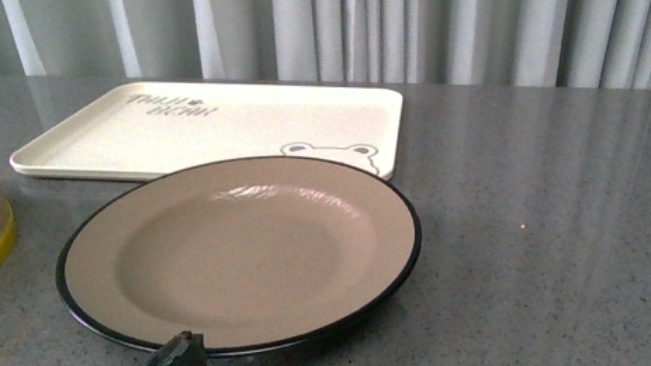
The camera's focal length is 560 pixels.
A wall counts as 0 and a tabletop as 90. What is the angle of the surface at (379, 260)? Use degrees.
62

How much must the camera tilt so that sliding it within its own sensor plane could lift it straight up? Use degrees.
27

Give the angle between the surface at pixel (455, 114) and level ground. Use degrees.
0

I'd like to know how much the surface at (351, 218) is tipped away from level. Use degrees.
32

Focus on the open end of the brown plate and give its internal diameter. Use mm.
201

